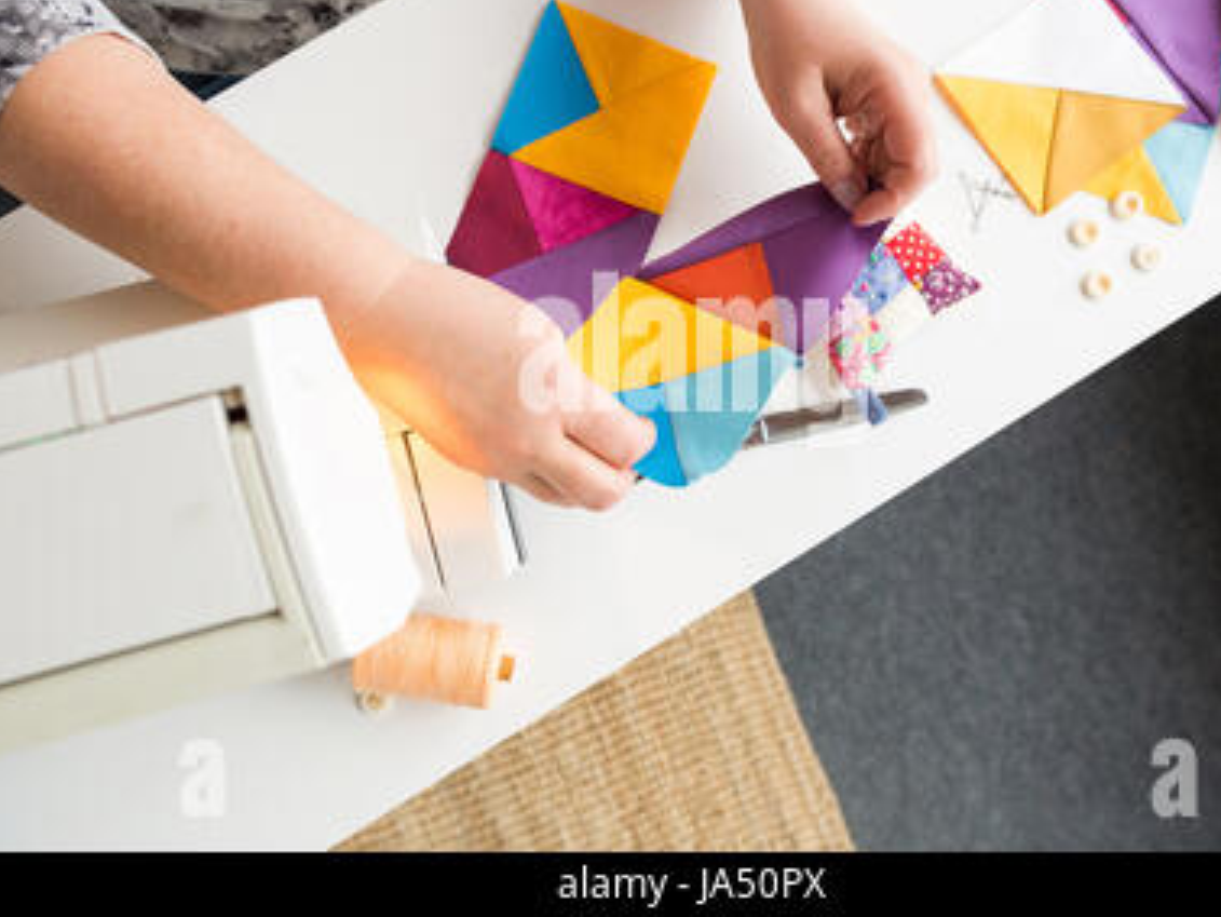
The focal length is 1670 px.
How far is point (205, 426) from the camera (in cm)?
65.9
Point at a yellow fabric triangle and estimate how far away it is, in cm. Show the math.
Position in the image: (655, 338)
Opposite edges: (568, 341), (765, 338)
Span in pixels = sqrt((765 - 568)**2 + (341 - 338)**2) = 197 px
True span ~ 10.5 cm
Distance from the camera = focal length * true span / span in pixels = 1670 * 10.5 / 197 = 89.0 cm
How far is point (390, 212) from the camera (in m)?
0.908
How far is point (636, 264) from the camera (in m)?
0.908
